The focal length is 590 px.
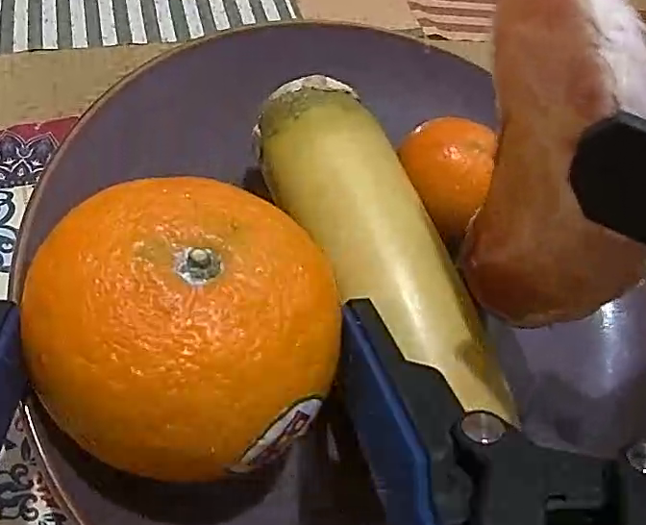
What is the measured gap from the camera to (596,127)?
0.285ft

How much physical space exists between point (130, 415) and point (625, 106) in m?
0.095

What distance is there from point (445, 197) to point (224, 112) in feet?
0.230

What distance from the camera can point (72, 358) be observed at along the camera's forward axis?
0.091 m

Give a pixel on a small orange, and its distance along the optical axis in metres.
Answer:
[450,165], 0.161 metres

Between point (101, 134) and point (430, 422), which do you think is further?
point (101, 134)

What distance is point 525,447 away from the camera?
0.267ft

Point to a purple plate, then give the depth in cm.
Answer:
[185,108], 16.5 cm

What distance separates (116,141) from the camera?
0.494 feet

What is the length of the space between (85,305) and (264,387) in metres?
0.033

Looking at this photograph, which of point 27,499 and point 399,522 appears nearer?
point 399,522

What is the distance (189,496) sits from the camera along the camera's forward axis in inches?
4.91

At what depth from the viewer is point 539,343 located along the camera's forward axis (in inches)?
7.00

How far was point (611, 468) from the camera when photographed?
0.266ft

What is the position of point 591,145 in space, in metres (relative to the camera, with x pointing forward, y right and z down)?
(0.088, 0.045, -0.017)

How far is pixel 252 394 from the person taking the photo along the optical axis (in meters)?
0.095

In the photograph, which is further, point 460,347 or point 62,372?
point 460,347

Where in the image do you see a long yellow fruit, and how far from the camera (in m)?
(377, 233), 0.140 m

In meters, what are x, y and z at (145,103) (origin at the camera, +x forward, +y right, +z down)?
(0.158, -0.050, -0.045)

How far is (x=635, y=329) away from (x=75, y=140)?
18.3 cm
